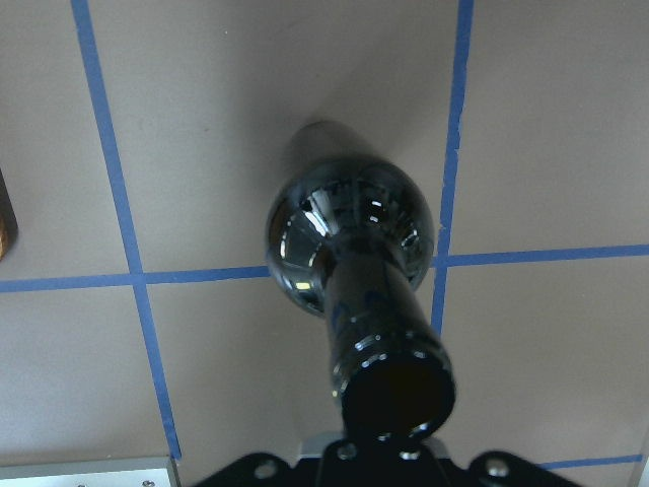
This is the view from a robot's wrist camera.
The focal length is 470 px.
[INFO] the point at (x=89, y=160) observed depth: 33 cm
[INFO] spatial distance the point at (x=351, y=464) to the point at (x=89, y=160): 30 cm
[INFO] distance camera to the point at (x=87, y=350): 39 cm
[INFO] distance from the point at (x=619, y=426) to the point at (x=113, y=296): 49 cm
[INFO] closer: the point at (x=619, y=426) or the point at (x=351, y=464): The point at (x=351, y=464)
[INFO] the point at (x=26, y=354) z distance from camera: 38 cm
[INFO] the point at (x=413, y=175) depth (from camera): 35 cm
